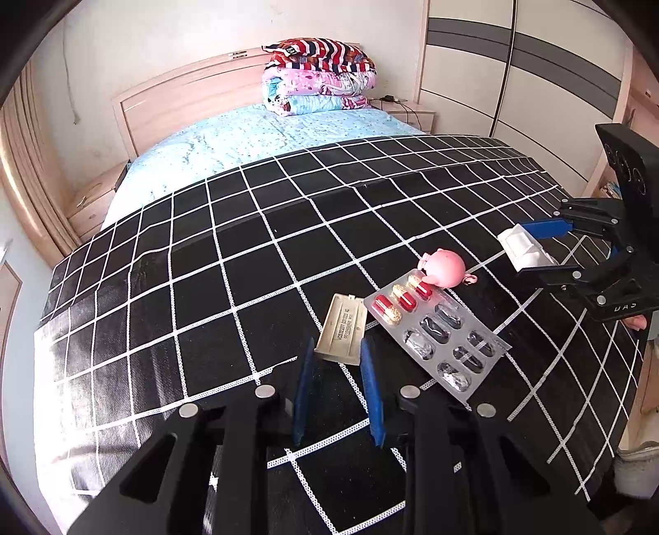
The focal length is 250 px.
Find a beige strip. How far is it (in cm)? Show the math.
Position in the image: (342, 325)
Edge pixels: (323, 325), (364, 332)
Size in pixels = sqrt((364 - 323)**2 + (332 - 325)**2) = 42 px
Actual size ~ 2.4 cm
Depth = focal length * actual size / size in pixels = 250 * 2.4 / 42 = 14.3 cm
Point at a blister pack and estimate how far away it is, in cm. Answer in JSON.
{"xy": [436, 329], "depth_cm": 15.0}
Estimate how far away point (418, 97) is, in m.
1.784
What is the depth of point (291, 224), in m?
0.217
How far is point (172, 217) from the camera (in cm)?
23.3
